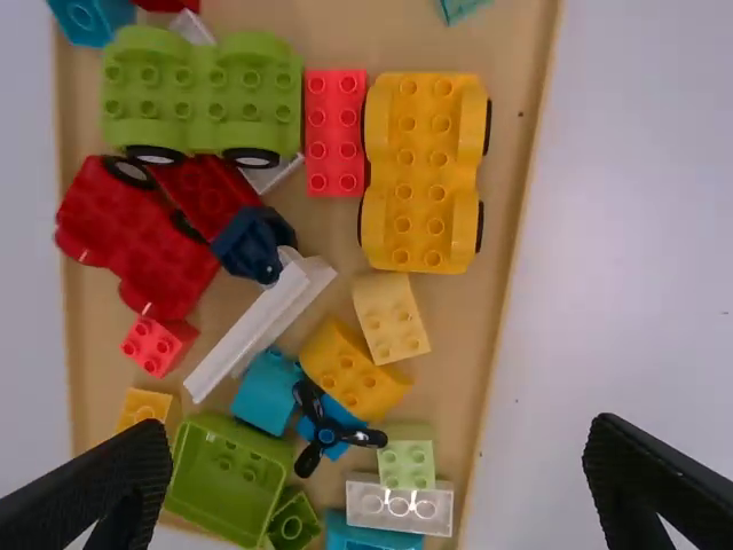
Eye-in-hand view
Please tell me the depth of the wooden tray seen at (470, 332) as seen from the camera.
253mm.

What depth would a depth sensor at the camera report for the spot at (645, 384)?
244mm.

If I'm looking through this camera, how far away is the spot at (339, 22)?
230mm.

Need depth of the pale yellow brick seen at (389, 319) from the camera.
238mm.

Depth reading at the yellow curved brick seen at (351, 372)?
246mm.

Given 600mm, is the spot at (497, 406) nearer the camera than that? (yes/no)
Yes.

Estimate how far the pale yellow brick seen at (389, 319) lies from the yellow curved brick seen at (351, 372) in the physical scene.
38mm.

